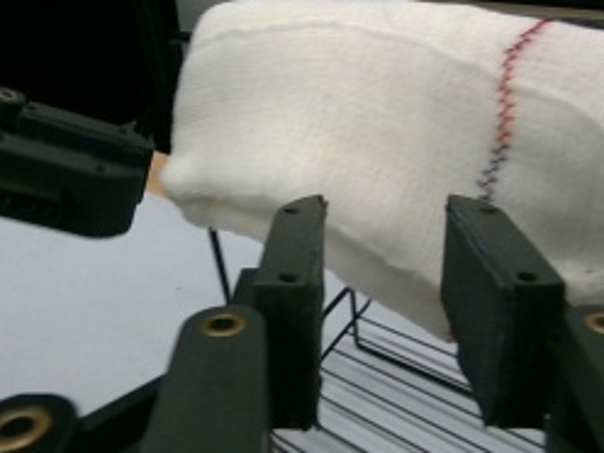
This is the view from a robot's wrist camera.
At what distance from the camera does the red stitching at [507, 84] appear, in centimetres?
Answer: 12.4 cm
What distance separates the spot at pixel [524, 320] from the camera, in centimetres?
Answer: 7.0 cm
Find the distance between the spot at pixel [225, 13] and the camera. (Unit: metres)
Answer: 0.168 m
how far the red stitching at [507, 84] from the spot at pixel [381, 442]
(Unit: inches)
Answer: 10.9 in
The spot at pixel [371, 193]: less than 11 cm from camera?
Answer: No
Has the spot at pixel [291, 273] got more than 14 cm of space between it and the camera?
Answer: No
